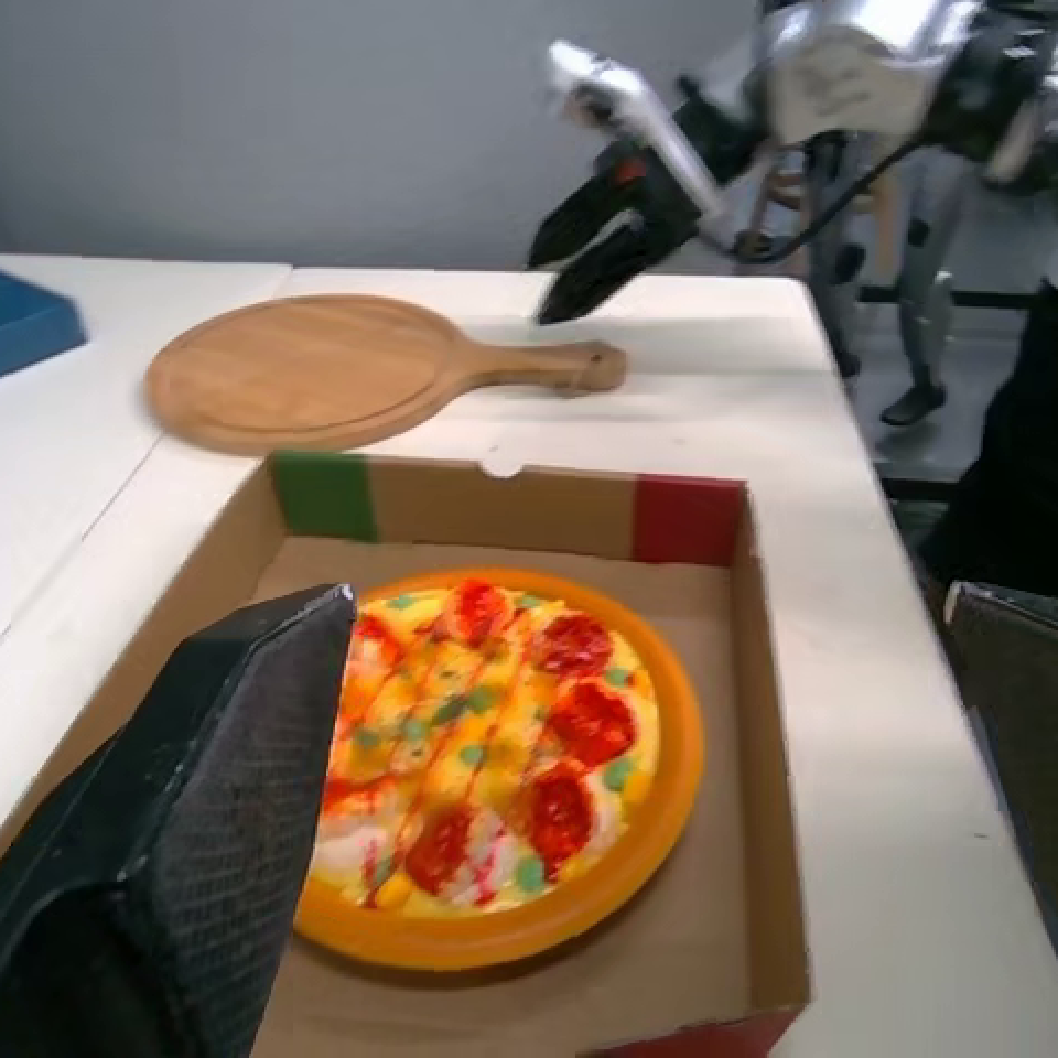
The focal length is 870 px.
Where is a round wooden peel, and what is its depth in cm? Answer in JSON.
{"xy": [333, 373], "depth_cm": 52.1}
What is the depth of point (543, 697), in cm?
31.2
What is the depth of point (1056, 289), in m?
0.728
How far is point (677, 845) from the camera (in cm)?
28.7
